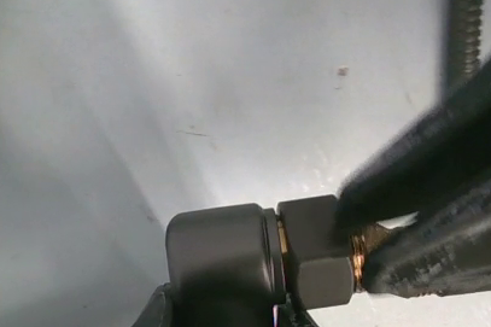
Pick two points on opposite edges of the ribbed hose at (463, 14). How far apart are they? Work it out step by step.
Physical size ≈ 1.4 cm
Edge pixels: (449, 14), (482, 16)
Apparent size = √((482 - 449)² + (16 - 14)²) = 33 px
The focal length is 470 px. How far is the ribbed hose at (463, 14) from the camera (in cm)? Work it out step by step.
Depth = focal length · physical size / apparent size = 470 · 1.4 / 33 = 19.9 cm
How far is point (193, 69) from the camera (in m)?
0.19
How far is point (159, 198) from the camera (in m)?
0.20
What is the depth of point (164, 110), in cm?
18.9
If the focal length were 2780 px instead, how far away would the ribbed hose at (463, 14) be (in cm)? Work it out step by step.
Depth = focal length · physical size / apparent size = 2780 · 1.4 / 33 = 117.9 cm
